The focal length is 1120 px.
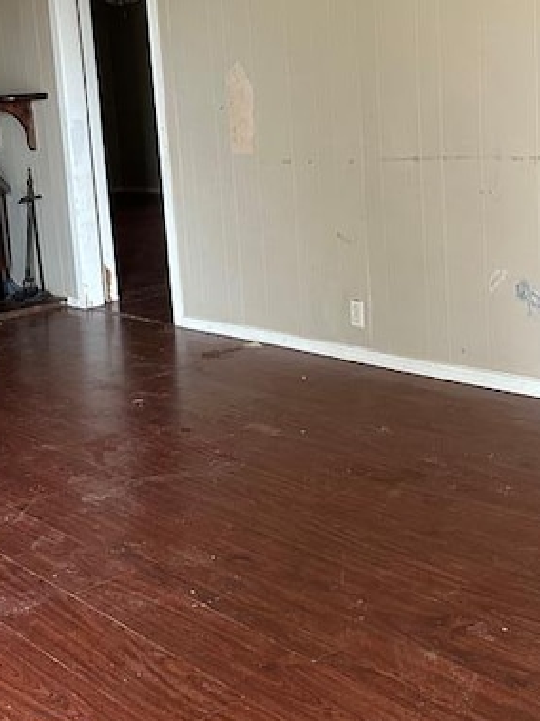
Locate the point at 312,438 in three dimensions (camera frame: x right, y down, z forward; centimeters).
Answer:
(14, 25, 377)

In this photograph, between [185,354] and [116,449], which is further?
[185,354]

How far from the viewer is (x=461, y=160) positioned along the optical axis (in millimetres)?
4050

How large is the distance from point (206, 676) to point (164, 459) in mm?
1345

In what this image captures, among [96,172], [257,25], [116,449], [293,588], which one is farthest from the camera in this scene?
[96,172]

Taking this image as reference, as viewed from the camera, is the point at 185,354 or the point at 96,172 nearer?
the point at 185,354

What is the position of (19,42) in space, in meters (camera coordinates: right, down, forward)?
(-1.40, -1.78, 6.08)

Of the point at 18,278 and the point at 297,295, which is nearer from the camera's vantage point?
the point at 297,295

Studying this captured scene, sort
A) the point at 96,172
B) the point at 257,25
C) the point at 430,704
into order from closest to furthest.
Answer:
the point at 430,704, the point at 257,25, the point at 96,172

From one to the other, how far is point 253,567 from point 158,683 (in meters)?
0.56

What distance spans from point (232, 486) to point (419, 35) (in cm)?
182

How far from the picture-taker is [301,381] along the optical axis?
14.6ft

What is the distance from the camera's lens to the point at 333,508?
3.19m

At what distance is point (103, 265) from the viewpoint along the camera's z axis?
6223 mm

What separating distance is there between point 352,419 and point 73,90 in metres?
2.91

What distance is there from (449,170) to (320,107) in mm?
679

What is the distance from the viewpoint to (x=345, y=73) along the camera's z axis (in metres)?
4.36

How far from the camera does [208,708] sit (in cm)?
222

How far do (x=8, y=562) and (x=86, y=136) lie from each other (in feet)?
11.8

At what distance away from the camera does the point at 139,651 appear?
244cm

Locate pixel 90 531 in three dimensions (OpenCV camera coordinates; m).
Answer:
(-0.49, 0.47, 3.08)

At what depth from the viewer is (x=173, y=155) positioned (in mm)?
5284

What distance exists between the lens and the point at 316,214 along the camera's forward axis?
465 centimetres
